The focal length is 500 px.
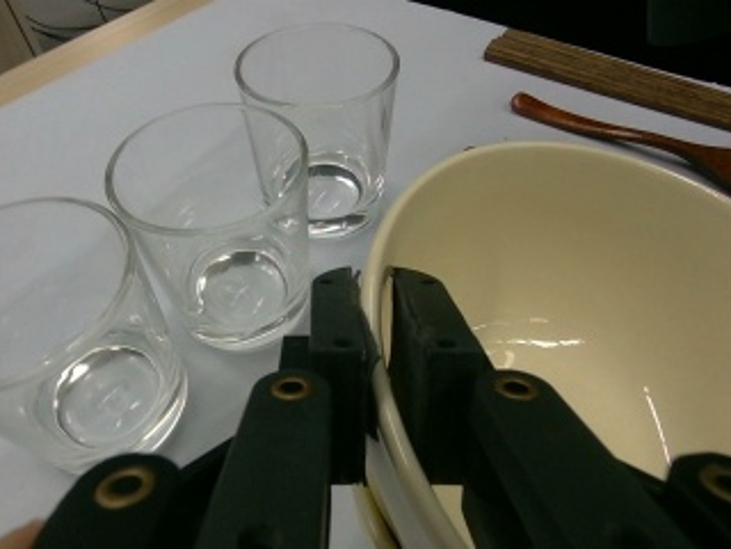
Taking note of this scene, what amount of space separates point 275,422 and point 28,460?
0.187 m

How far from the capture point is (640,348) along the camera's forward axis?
148mm

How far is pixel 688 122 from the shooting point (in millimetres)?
339

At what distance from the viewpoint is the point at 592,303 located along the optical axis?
153 mm

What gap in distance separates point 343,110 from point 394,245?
0.121m

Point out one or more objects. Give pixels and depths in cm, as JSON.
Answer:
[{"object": "bowl", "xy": [636, 332], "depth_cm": 14.8}]

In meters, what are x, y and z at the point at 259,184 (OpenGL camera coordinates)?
(-0.049, 0.042, -0.227)

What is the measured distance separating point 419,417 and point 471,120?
0.975ft

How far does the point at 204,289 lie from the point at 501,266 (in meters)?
0.105

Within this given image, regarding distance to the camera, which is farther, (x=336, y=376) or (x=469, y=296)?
(x=469, y=296)

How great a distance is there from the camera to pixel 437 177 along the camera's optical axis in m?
0.102

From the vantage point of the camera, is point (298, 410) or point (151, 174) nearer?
point (298, 410)

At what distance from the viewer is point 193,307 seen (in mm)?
192

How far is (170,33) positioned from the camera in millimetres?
412

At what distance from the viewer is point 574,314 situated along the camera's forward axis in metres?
0.157

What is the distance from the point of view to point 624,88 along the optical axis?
0.357 meters

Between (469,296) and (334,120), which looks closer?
(469,296)

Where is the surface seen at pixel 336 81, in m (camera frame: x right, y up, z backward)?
(-0.015, 0.101, -0.259)
